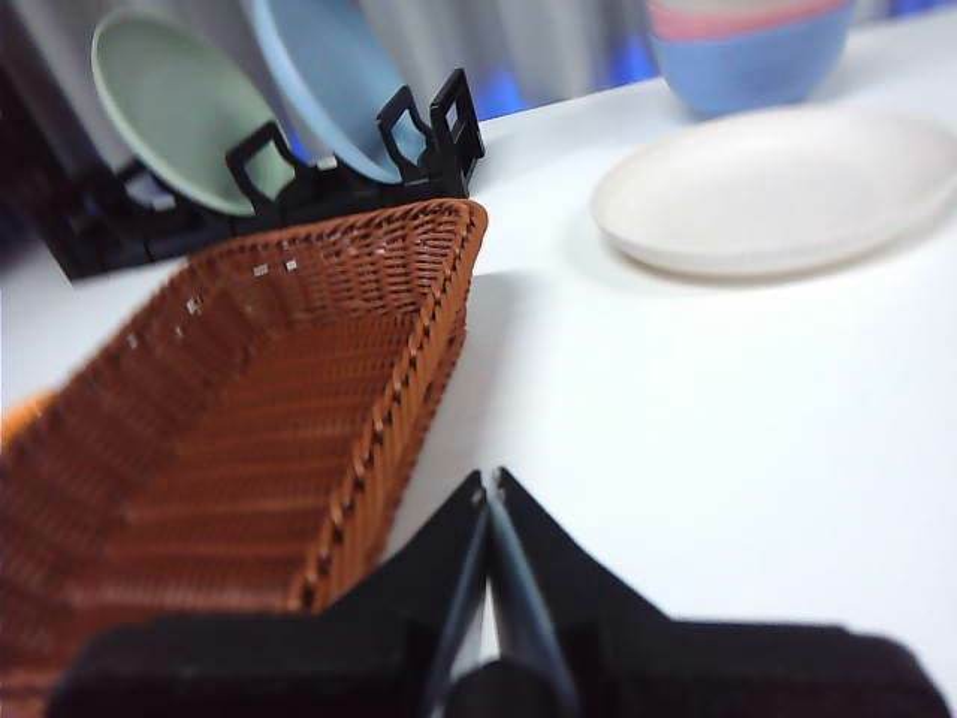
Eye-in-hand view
Relative to the gripper, where exactly is the white plate at column 778, row 186: left/right, above/below, ahead/behind?

Right: 18.5 cm, up: 1.7 cm and forward: 34.0 cm

